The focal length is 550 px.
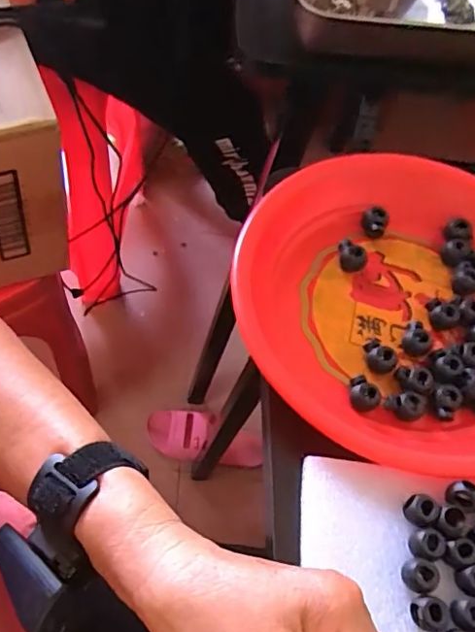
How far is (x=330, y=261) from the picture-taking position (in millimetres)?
411

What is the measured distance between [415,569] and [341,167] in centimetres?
27.3

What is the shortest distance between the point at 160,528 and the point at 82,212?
781 millimetres

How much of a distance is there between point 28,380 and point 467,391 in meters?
0.266

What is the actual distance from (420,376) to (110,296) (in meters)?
0.913

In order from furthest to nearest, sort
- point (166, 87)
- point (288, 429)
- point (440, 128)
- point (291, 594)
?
point (166, 87) → point (440, 128) → point (288, 429) → point (291, 594)

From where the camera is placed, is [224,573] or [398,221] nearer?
[224,573]

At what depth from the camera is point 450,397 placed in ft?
1.188

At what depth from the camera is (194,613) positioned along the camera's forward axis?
205mm

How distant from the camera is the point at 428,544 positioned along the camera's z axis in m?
0.304

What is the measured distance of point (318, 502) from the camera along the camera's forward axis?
0.312 meters

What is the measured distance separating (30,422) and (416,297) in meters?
0.271

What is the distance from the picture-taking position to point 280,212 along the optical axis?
405mm

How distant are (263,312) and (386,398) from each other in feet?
0.301

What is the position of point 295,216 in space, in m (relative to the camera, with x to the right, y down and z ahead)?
(0.035, -0.063, 0.414)

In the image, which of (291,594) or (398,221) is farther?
(398,221)

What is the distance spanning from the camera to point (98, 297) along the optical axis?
115.7cm

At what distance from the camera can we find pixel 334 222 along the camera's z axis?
43.2cm

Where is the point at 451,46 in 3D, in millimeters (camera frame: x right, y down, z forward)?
(160, -204, 525)

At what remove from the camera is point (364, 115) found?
0.704 m

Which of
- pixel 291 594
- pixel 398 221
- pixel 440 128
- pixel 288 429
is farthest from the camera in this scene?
pixel 440 128

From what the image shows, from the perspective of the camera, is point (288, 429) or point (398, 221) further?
point (398, 221)

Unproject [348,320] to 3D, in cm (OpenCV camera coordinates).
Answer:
(6.9, 0.8, 39.1)
